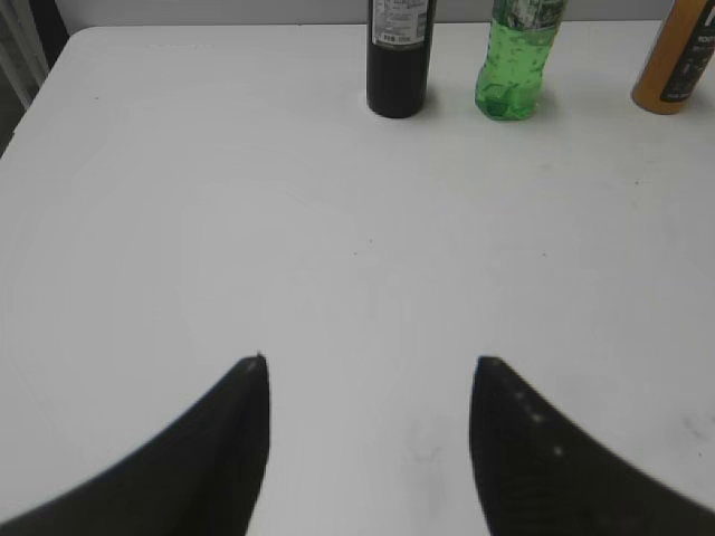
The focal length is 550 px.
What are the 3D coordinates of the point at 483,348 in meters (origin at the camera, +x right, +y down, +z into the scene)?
(0.085, 0.067, 0.371)

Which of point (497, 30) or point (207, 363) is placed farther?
point (497, 30)

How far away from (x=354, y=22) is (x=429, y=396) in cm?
47.9

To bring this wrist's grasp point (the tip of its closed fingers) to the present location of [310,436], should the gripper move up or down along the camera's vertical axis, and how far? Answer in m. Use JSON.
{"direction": "down", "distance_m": 0.081}

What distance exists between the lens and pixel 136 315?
387 millimetres

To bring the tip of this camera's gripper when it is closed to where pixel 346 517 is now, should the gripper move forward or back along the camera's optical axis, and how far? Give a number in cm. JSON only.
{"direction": "forward", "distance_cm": 18.2}

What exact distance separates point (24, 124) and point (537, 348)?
500 mm

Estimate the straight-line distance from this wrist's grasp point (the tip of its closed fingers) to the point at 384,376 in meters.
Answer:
0.243

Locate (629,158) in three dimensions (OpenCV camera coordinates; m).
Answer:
(0.247, -0.083, 0.504)

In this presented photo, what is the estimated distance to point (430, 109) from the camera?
54.9 centimetres

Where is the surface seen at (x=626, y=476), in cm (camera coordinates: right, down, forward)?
(3.6, 3.1, 7.5)

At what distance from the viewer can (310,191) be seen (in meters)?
0.471

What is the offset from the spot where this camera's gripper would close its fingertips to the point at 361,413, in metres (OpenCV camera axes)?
(0.000, 0.070, 0.220)

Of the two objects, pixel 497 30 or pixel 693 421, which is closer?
pixel 693 421

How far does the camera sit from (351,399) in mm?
347

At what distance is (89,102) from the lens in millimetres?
551

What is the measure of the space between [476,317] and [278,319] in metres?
0.139

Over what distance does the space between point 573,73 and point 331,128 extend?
27.5 centimetres

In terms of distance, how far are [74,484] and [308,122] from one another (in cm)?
35.6

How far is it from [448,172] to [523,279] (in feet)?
0.418

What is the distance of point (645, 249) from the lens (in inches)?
17.01

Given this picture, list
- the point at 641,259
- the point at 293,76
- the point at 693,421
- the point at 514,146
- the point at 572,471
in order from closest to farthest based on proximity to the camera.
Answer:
the point at 572,471 < the point at 693,421 < the point at 641,259 < the point at 514,146 < the point at 293,76

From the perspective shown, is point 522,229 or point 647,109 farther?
point 647,109

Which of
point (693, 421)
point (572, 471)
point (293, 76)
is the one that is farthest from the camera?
point (293, 76)

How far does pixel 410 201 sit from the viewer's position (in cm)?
46.4

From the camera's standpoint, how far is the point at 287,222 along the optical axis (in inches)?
17.56

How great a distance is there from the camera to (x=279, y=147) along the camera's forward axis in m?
0.509
